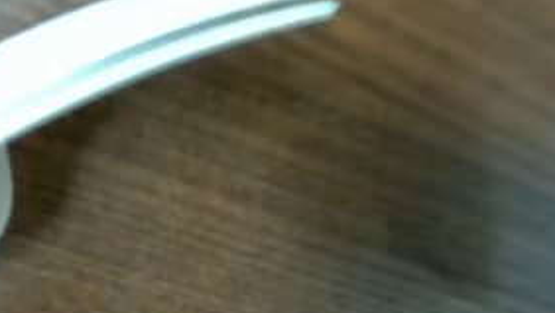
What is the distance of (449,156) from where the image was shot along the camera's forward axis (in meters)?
0.101

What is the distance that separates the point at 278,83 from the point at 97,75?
1.01 inches

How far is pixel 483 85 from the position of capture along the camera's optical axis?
0.099 meters

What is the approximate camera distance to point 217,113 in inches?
3.73

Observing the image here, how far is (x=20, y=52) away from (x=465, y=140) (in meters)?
0.067

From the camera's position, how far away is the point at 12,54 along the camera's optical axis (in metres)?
0.088

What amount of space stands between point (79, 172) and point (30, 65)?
0.017 meters

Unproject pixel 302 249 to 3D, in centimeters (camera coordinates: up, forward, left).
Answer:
(-1.5, 10.2, -0.4)

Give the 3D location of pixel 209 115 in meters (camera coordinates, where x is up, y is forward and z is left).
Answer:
(0.006, 0.095, 0.010)

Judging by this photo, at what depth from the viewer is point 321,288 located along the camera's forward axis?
10.5cm

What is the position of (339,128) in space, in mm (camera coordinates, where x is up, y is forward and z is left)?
(4, 98, -9)

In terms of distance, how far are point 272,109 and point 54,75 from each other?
0.031 metres

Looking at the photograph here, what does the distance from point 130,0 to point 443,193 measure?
0.184 feet

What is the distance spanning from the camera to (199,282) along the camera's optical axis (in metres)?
0.102

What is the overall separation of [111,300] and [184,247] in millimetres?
15

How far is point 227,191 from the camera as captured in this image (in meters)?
0.098

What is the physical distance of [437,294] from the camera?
4.25 inches

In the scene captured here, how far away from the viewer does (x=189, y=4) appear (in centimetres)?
8.8
